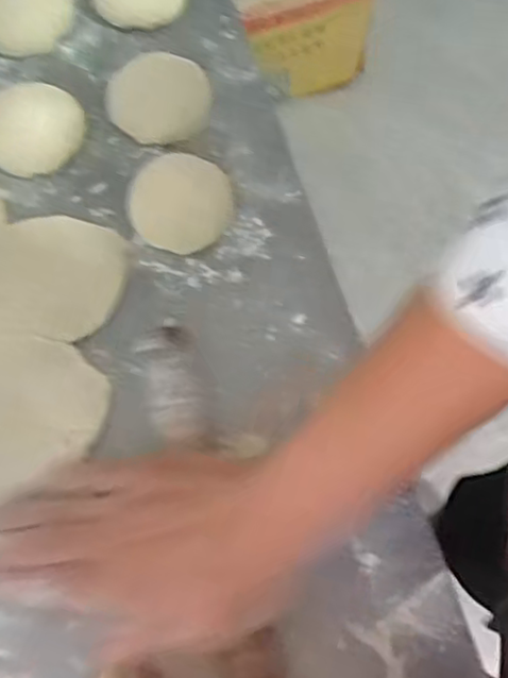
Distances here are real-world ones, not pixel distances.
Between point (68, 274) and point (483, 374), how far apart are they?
261 mm

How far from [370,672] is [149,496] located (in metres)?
0.15

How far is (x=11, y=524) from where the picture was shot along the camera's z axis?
0.37 meters

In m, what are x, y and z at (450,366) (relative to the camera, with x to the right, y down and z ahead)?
(0.081, 0.011, 0.294)

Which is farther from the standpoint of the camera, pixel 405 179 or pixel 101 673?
pixel 405 179

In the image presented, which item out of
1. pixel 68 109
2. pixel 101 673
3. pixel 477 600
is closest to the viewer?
pixel 101 673

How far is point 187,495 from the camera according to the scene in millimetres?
349

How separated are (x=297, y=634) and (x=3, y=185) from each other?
0.34 m

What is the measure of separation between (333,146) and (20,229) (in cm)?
106.6

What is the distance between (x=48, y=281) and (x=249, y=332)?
0.13 m

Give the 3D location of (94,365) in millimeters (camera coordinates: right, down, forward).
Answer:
(-96, 15, 431)

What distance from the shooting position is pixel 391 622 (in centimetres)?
38.7

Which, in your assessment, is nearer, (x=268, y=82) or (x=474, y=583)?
(x=474, y=583)

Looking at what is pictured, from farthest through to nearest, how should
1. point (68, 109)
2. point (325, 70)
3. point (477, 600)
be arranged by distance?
point (325, 70)
point (477, 600)
point (68, 109)

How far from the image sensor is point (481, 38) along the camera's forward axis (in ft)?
4.93

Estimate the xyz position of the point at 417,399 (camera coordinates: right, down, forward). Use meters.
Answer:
(0.070, 0.025, 0.305)

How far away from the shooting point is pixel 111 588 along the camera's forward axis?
0.34 metres

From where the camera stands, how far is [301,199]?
476 mm

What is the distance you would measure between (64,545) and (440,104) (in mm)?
1369

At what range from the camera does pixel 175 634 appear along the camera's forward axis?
33.7cm

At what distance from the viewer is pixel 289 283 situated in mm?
455

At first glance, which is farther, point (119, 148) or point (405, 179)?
point (405, 179)

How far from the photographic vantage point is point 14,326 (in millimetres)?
427
